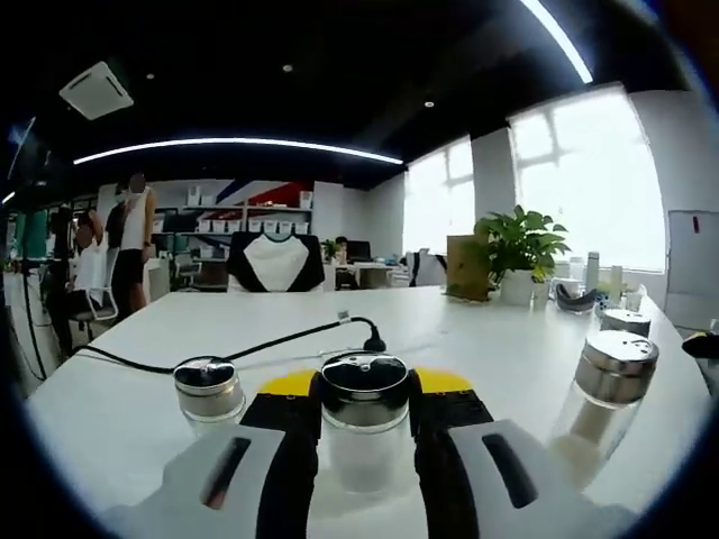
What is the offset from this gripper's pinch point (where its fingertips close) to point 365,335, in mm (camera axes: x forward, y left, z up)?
(334, 1, -84)

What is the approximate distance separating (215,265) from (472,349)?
4.678 meters

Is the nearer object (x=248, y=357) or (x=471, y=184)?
(x=248, y=357)

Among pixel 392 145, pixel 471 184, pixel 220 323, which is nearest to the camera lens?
pixel 220 323

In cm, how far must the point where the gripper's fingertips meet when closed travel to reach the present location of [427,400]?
5.5

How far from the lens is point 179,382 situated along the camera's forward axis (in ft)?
0.300

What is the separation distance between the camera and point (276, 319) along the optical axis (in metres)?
0.521

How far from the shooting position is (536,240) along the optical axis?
2.192ft

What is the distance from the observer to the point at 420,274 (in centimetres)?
195.4

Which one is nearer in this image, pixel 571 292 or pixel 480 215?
pixel 571 292

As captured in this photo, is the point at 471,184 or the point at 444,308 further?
the point at 471,184

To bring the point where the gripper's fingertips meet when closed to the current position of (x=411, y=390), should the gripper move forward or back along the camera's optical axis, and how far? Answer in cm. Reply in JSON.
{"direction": "back", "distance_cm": 2.8}

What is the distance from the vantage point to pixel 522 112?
1847mm

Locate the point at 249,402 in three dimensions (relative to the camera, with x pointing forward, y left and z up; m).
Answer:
(0.201, 0.125, -0.144)

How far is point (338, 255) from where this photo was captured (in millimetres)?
2968

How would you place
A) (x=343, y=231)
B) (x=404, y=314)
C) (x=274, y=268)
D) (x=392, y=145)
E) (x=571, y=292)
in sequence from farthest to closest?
(x=343, y=231), (x=392, y=145), (x=274, y=268), (x=571, y=292), (x=404, y=314)

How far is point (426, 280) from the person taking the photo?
1.993 meters

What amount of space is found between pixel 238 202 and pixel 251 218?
1.407ft

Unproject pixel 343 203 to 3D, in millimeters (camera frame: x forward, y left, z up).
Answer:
(4982, 521, 1360)

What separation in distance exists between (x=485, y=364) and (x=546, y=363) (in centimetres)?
11.3

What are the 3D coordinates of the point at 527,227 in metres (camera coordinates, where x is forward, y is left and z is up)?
(0.721, -0.583, 0.145)

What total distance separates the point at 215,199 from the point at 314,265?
4.096 meters

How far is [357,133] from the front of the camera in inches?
122.24

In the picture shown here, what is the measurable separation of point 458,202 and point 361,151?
5.681 ft

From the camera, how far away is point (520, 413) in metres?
0.179

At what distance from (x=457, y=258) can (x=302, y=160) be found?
13.567 feet

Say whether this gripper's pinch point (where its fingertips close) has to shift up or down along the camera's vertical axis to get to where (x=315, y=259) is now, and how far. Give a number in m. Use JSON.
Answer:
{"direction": "up", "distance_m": 0.086}
